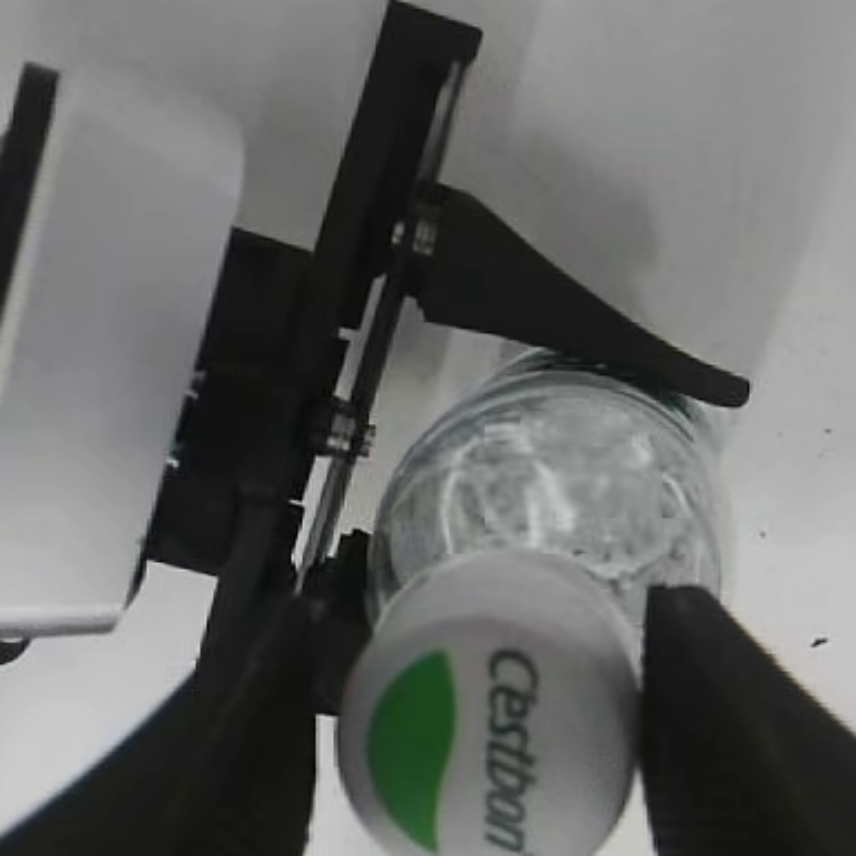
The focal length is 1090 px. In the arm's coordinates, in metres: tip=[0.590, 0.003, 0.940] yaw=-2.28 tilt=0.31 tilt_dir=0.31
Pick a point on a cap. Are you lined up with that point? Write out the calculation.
Cap: pixel (485, 754)
Spot straight below the gripper: (479, 670)
Gap right in the picture ≈ 0.004 m
Gap up in the picture ≈ -0.002 m
Picture right, in the arm's axes = (cos(yaw), sin(yaw)) = (cos(-2.28), sin(-2.28)) = (-0.651, -0.759)
Picture up, in the arm's axes = (-sin(yaw), cos(yaw)) = (0.759, -0.651)
Move = gap right * picture right + gap up * picture up = 0.004 * (-0.651, -0.759) + (-0.002) * (0.759, -0.651) = (-0.004, -0.002) m
New position = tip + move = (0.590, 0.003) + (-0.004, -0.002) = (0.586, 0.001) m
Length of the move = sqrt((-0.004)^2 + (-0.002)^2) = 0.004 m
Lined up (within 0.02 m)? 0.004 < 0.02, so yes
